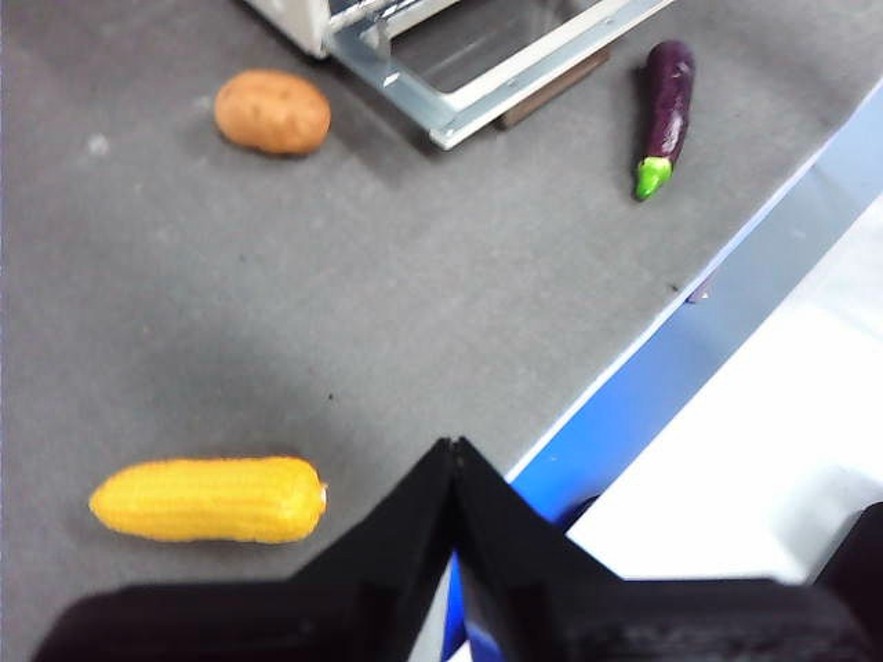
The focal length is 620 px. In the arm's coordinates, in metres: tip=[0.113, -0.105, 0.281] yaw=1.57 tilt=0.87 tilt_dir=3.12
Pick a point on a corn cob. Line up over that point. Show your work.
Corn cob: at (211, 498)
Where the gripper would land: (444, 618)
Offset right in the picture ≈ -0.130 m
Offset up in the picture ≈ 0.057 m
Picture right, in the arm's axes = (cos(yaw), sin(yaw)) = (cos(1.57), sin(1.57)) = (0.001, 1.000)
Picture up, in the arm's axes = (-sin(yaw), cos(yaw)) = (-1.000, 0.001)
Move = offset right × picture right + offset up × picture up = -0.130 × (0.001, 1.000) + 0.057 × (-1.000, 0.001) = (-0.057, -0.130) m
New position = tip + move = (0.113, -0.105) + (-0.057, -0.130) = (0.056, -0.235) m
Length of the move = √((-0.057)² + (-0.130)²) = 0.142 m
Lined up before the move (within 0.02 m)? 0.142 ≥ 0.02, so no
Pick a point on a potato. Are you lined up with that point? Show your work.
Potato: at (273, 112)
Where the gripper would land: (444, 618)
Offset right in the picture ≈ -0.130 m
Offset up in the picture ≈ 0.348 m
Picture right, in the arm's axes = (cos(yaw), sin(yaw)) = (cos(1.57), sin(1.57)) = (0.001, 1.000)
Picture up, in the arm's axes = (-sin(yaw), cos(yaw)) = (-1.000, 0.001)
Move = offset right × picture right + offset up × picture up = -0.130 × (0.001, 1.000) + 0.348 × (-1.000, 0.001) = (-0.348, -0.130) m
New position = tip + move = (0.113, -0.105) + (-0.348, -0.130) = (-0.235, -0.235) m
Length of the move = √((-0.348)² + (-0.130)²) = 0.371 m
Lined up (within 0.02 m)? 0.371 ≥ 0.02, so no
